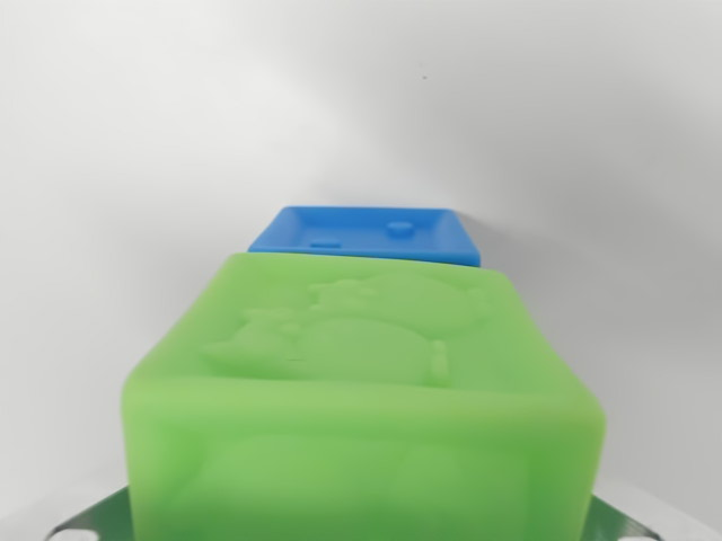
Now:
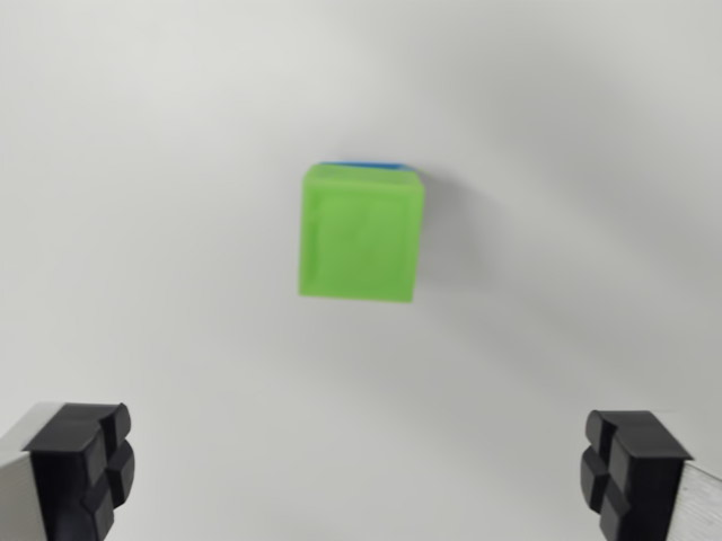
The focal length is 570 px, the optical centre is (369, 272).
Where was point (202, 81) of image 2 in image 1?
[39, 49]
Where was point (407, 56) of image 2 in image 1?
out of view
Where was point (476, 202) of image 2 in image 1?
[591, 284]
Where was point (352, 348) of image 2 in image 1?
out of view
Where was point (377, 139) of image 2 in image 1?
[397, 163]
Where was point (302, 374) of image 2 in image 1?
out of view
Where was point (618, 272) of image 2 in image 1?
out of view
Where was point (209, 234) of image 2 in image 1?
[74, 346]
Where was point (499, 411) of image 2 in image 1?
out of view
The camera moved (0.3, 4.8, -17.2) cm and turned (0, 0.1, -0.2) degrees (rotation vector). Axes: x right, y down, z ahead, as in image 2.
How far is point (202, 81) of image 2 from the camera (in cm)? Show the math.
In image 1: (39, 49)
Lens distortion: small
Corrected for the turn = (39, 49) rotated by (0, -0.1, 0.2) degrees = (38, 48)
Parallax in x = 38 - 202 = -164 px
Pixels from centre = 38 - 369 = -331 px
Depth = (focal length · move right - pixels from centre · move ahead) / parallax = (570 · 0.3 - (-331) · (-17.2)) / (-164) = (171 - 5693.2) / (-164) = -5522.2 / (-164) = 33.7 cm
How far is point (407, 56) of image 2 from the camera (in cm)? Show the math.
In image 1: out of view, so can't triangulate
Depth by eye ≈ 33.0 cm
